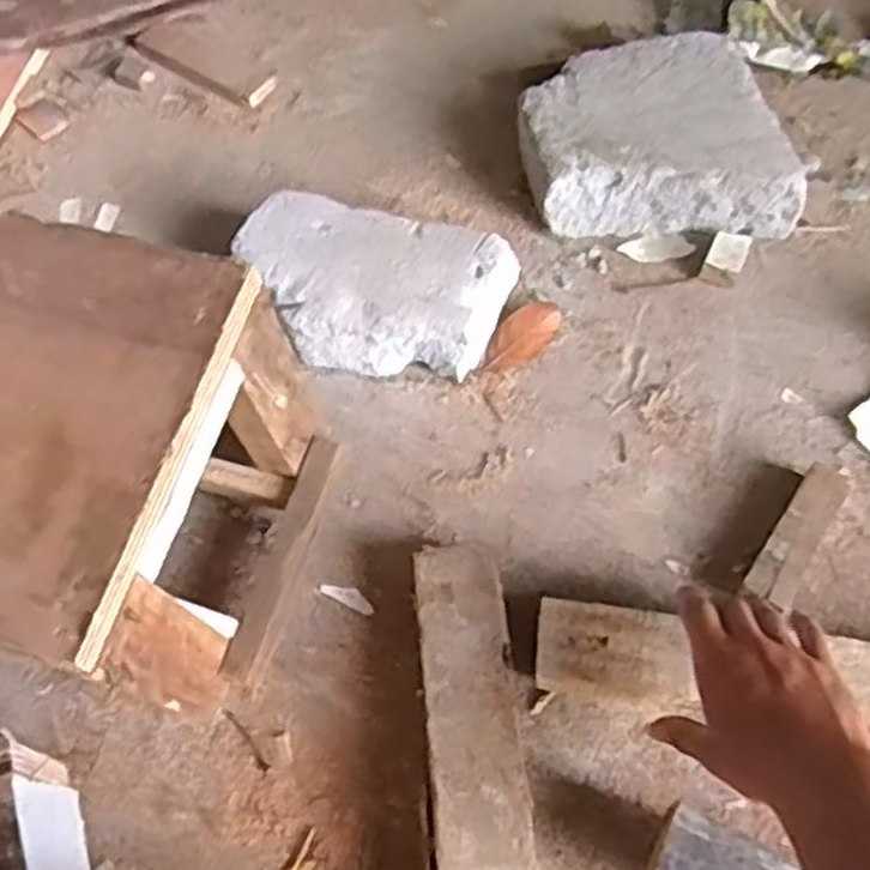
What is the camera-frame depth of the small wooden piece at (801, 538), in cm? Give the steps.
Opposite edges: (829, 466), (765, 599)
Actual size across the line of sight ≈ 10.3 cm
Apparent size = sqrt((829 - 765)^2 + (599 - 466)^2) = 148 px
Focal length ≈ 920 px
Depth = focal length * actual size / apparent size = 920 * 10.3 / 148 = 64.0 cm
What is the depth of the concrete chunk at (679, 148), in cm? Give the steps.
Opposite edges: (520, 159), (800, 159)
Actual size across the line of sight ≈ 23.8 cm
Apparent size = 800 - 520 = 280 px
Depth = focal length * actual size / apparent size = 920 * 23.8 / 280 = 78.2 cm
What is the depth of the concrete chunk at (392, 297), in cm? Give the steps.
Opposite edges: (229, 247), (503, 308)
Actual size across the line of sight ≈ 22.2 cm
Apparent size = sqrt((503 - 229)^2 + (308 - 247)^2) = 281 px
Depth = focal length * actual size / apparent size = 920 * 22.2 / 281 = 72.7 cm
